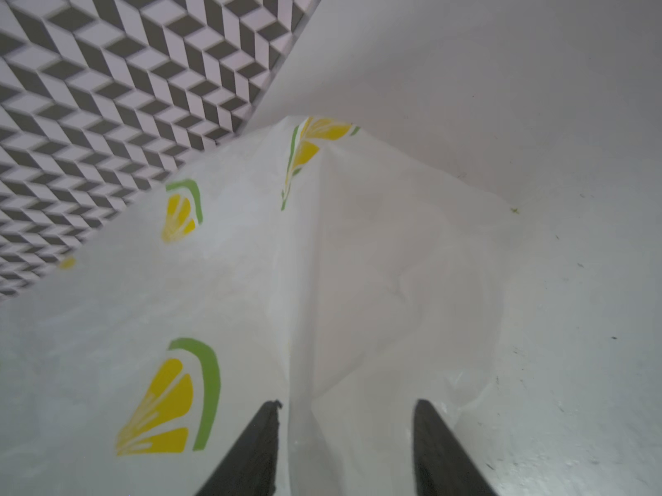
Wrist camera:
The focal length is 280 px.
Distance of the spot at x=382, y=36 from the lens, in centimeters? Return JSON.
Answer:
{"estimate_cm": 24.5}
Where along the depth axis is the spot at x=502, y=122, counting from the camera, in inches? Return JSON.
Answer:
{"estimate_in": 7.5}
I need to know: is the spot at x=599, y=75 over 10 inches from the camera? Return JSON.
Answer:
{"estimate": false}
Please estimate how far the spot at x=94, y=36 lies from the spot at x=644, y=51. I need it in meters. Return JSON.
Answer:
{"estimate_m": 0.400}
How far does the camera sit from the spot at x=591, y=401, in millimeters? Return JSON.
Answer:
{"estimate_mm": 159}
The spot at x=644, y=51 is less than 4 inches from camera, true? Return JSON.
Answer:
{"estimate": false}
